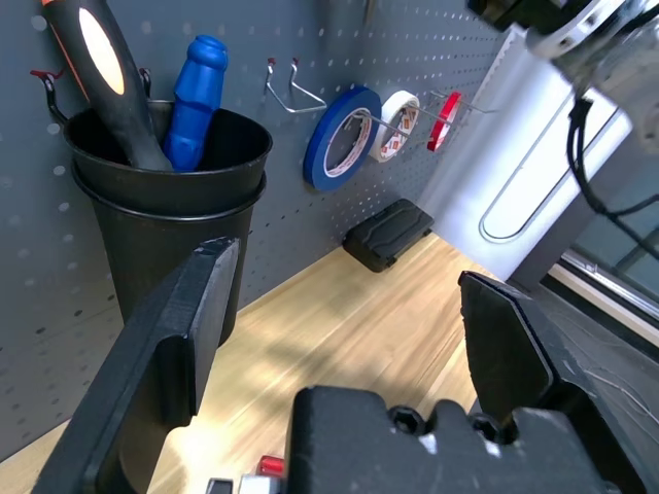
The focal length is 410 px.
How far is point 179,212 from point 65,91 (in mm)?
94

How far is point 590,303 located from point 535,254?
665mm

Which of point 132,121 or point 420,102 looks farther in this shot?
point 420,102

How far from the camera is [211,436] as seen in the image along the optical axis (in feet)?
1.294

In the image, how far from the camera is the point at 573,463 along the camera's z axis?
60 millimetres

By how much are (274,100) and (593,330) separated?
1647mm

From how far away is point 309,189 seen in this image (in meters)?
0.444

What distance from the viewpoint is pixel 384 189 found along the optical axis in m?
0.643

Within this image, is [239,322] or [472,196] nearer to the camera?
[239,322]

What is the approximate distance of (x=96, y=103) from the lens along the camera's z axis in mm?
171

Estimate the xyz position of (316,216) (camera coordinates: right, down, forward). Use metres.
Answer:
(-0.013, -0.040, 0.499)

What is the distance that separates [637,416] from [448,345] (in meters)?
1.124

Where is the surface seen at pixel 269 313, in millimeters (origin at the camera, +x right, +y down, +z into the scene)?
(-75, 83, 529)

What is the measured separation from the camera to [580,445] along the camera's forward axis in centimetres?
6.4

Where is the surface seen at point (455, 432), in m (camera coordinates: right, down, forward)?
(0.019, 0.028, 0.062)

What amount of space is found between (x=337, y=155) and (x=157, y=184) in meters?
0.312

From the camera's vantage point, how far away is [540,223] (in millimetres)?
1008

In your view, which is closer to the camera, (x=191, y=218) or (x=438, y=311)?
(x=191, y=218)

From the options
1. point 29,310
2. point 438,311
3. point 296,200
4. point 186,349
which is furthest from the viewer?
point 438,311

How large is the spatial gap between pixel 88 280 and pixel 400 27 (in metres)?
0.372

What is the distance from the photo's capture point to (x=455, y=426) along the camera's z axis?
63 millimetres

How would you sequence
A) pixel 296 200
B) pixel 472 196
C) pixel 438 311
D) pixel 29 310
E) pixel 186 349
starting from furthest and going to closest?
pixel 472 196 > pixel 438 311 > pixel 296 200 > pixel 29 310 > pixel 186 349

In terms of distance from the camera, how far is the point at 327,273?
2.016 feet
